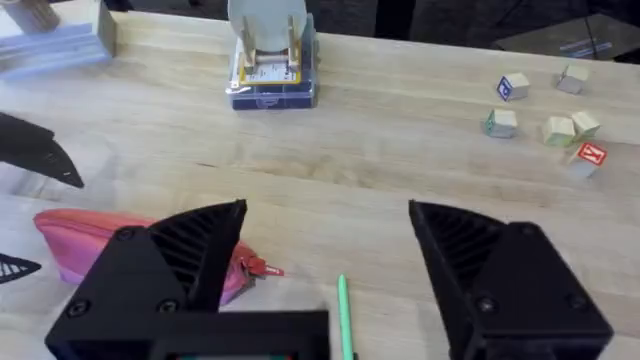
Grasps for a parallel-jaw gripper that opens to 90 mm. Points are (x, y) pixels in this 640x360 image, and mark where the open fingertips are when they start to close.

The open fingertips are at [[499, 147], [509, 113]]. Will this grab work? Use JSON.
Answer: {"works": true}

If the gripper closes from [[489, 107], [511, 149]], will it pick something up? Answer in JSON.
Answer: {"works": true}

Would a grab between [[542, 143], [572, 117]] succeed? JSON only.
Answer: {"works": true}

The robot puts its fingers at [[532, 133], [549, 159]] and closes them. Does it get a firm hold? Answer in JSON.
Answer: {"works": false, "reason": "slips"}

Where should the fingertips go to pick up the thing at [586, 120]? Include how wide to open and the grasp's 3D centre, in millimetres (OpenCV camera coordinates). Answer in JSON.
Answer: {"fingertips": [[540, 144], [596, 135]], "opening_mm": 87, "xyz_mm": [351, -51, 525]}

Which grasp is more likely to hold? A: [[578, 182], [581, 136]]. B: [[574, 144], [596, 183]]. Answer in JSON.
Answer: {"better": "B", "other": "blocked"}

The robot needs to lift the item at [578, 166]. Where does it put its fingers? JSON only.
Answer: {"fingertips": [[563, 153], [600, 173]]}

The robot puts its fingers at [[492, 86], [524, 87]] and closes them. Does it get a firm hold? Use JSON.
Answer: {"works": true}

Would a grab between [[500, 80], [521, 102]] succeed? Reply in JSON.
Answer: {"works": true}

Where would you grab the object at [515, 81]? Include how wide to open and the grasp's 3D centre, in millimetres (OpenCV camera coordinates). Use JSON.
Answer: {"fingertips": [[484, 87], [539, 92]], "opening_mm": 85, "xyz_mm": [297, -135, 579]}

